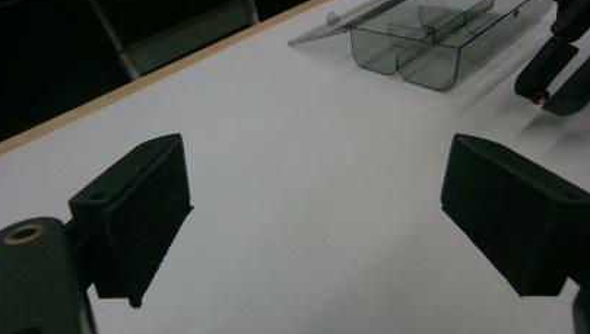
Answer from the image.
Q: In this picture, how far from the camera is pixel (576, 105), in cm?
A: Close to 20.7 cm.
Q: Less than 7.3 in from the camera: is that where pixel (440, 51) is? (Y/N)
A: N
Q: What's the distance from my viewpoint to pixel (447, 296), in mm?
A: Pixel (447, 296) sits about 164 mm away.
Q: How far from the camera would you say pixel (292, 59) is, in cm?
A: Pixel (292, 59) sits about 41.9 cm away.
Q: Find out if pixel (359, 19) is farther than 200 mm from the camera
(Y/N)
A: Y
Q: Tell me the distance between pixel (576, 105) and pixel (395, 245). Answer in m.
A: About 0.152 m, straight-line.
